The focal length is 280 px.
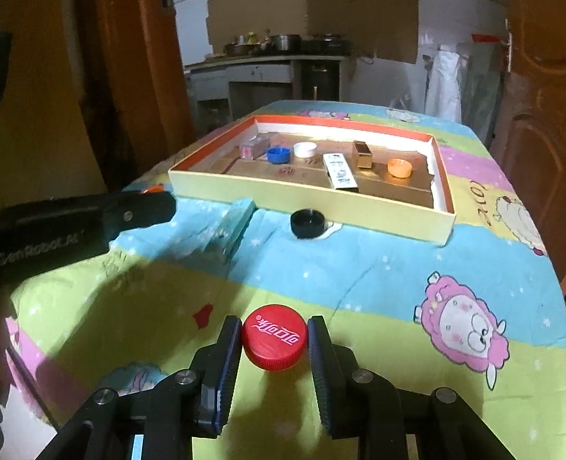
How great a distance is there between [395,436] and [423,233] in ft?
0.67

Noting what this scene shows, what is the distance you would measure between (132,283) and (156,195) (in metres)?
0.10

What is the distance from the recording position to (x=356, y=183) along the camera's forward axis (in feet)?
0.91

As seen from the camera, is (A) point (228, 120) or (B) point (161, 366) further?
(A) point (228, 120)

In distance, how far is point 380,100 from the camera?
1.94m

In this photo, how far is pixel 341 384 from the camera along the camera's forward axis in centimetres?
6.8

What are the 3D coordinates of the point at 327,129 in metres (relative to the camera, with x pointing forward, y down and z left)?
(0.420, -0.162, -0.071)

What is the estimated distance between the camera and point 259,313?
0.12 metres

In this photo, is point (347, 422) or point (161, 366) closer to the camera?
point (347, 422)

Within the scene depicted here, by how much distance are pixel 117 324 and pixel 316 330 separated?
0.16 metres

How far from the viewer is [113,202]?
108mm

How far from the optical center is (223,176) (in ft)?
0.88

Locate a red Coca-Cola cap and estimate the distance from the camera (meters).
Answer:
[274,341], 0.106 meters

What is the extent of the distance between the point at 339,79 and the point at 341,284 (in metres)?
1.76

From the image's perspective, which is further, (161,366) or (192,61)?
(192,61)

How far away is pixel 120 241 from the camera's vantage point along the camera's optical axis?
0.25m

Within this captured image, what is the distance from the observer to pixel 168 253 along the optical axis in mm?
230

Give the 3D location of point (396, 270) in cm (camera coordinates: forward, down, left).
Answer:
(19.9, 3.0, -8.8)
